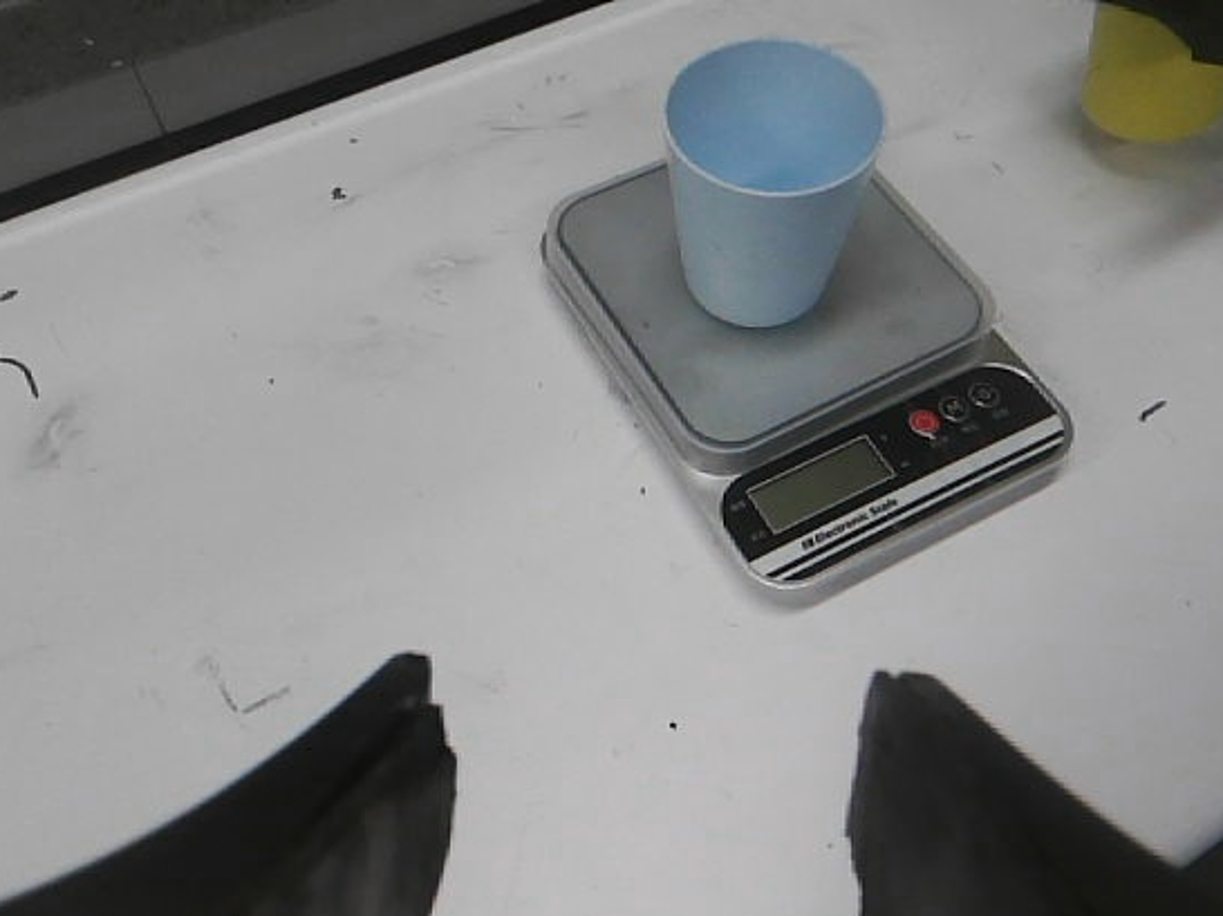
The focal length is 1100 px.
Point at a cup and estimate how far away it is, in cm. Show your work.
Position in the image: (771, 122)
Edges: (670, 183), (865, 183)
Apparent size = 865 - 670 = 195 px
True size ≈ 6.5 cm
Distance = focal length * true size / apparent size = 1100 * 6.5 / 195 = 36.7 cm
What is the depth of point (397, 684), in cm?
11.0
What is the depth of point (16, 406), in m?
0.450
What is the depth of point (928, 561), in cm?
41.8
